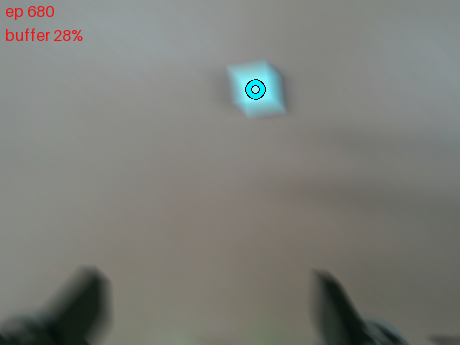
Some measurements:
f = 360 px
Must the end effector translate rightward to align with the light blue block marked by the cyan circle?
Yes

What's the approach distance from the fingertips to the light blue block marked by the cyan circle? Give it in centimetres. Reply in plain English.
It's 39.9 cm.

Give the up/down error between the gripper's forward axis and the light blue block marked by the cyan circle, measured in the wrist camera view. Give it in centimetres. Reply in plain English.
Looks like 13.7 cm up.

